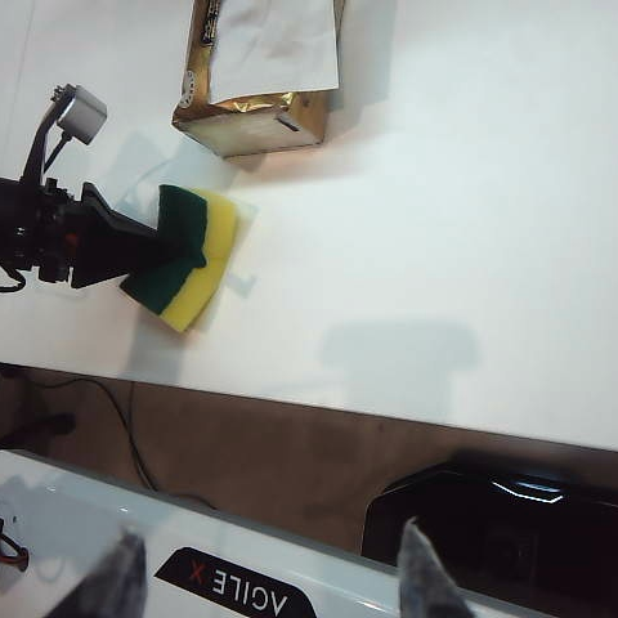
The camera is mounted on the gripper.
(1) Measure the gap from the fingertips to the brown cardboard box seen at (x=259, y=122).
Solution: Around 329 millimeters.
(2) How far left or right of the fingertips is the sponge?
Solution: Left by 94 millimeters.
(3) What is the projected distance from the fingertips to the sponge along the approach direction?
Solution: Around 332 millimeters.
